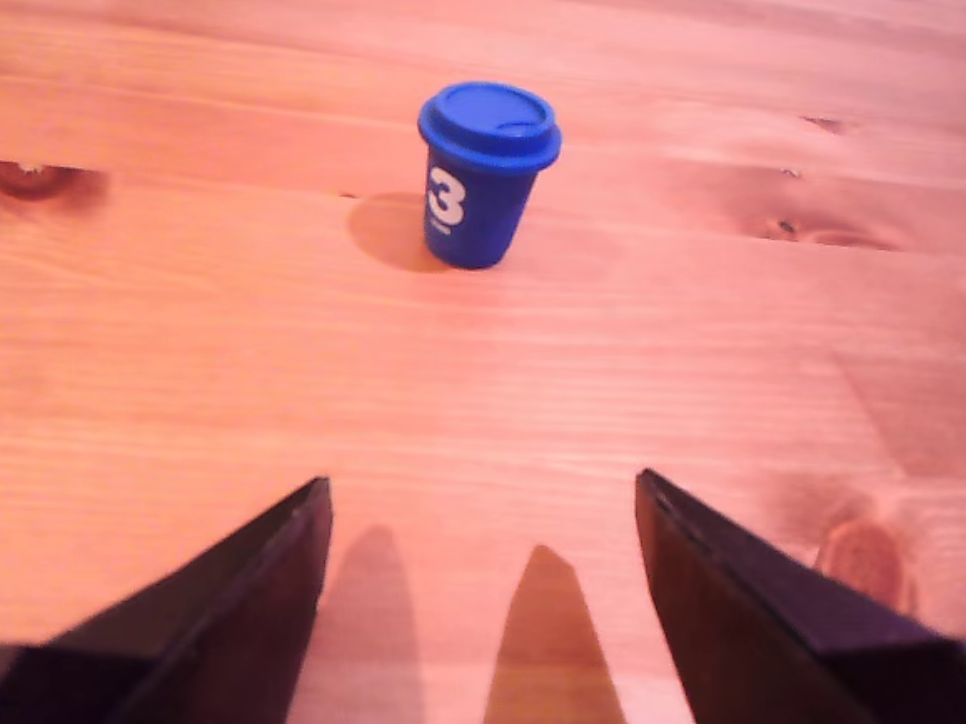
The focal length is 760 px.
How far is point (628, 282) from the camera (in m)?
0.213
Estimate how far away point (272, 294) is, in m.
0.187
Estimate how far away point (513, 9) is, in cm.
35.3
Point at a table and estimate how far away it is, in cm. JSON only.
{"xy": [164, 357], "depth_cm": 16.7}
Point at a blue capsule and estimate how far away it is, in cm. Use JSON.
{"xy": [483, 174], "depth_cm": 18.0}
